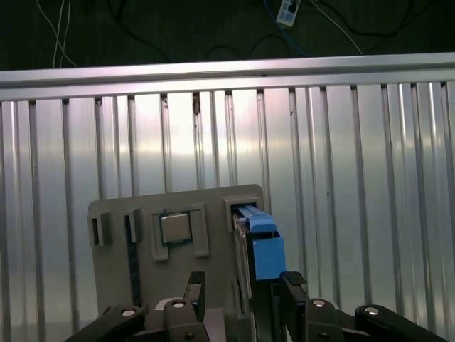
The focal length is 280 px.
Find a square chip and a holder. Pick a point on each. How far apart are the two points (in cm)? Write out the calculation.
Square chip: pixel (175, 228), depth ≈ 32.4 cm
Holder: pixel (222, 274), depth ≈ 33.4 cm
Offset across the image ≈ 7.8 cm
Depth offset = 33.4 − 32.4 = 1.0 cm
Distance = √(offset across the image² + depth offset²) = √(7.8² + 1.0²) = 7.9 cm
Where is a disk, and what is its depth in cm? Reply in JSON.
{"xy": [259, 246], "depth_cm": 18.5}
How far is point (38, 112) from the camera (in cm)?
34.0
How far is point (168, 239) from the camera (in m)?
0.322
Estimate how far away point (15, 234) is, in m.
0.335
